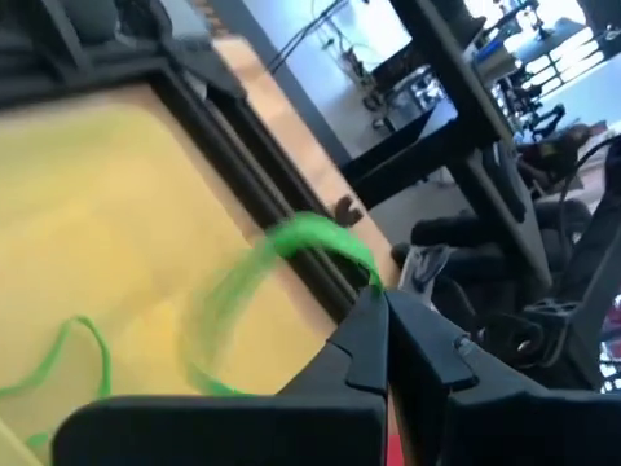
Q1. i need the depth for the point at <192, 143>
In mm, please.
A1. 325 mm

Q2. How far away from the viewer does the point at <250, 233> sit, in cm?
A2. 33.0 cm

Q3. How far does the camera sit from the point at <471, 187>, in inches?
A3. 34.7 in

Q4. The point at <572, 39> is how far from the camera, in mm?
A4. 3242 mm

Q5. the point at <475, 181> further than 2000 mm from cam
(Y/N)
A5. N

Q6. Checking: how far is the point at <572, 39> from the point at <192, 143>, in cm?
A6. 396.1 cm

